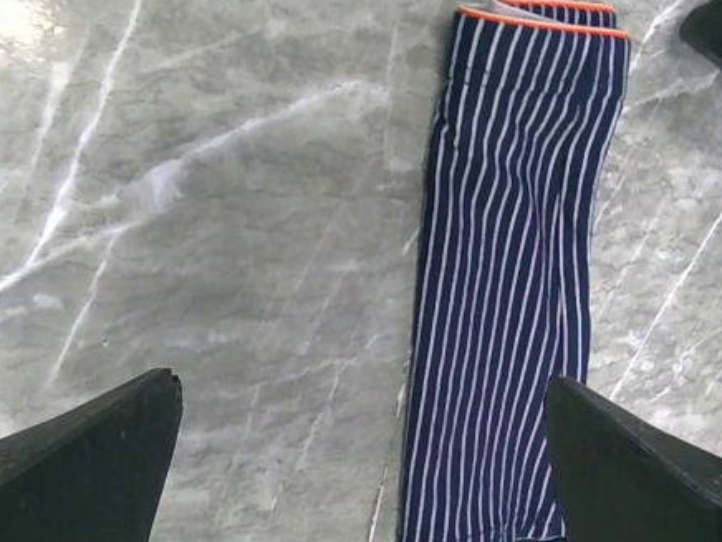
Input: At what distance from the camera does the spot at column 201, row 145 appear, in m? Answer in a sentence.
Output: From where the picture was taken, the spot at column 201, row 145 is about 0.23 m away.
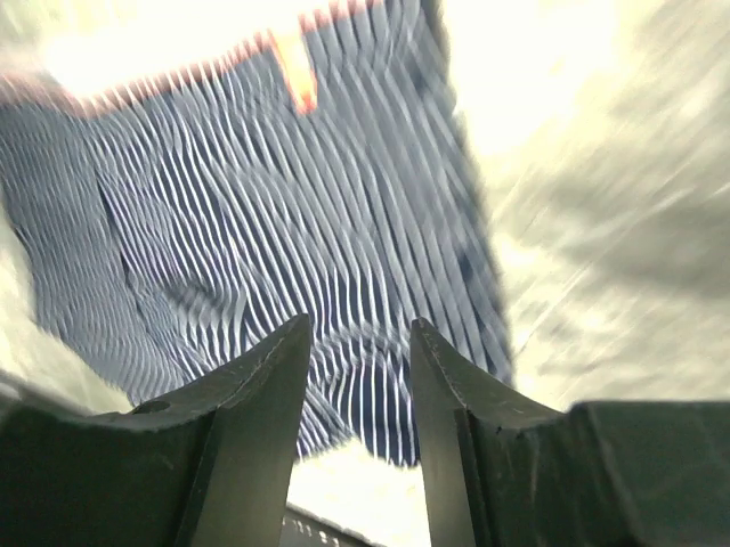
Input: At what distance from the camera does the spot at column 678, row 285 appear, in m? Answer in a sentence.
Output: From where the picture was taken, the spot at column 678, row 285 is about 0.16 m away.
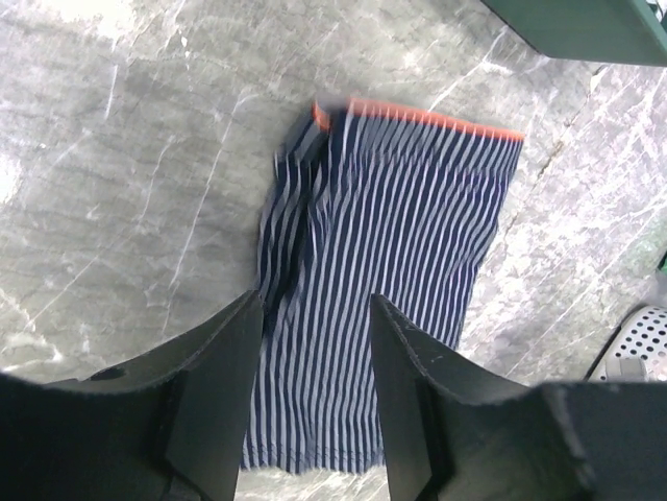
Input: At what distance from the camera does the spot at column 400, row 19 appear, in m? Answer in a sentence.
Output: From where the picture was taken, the spot at column 400, row 19 is about 0.20 m away.
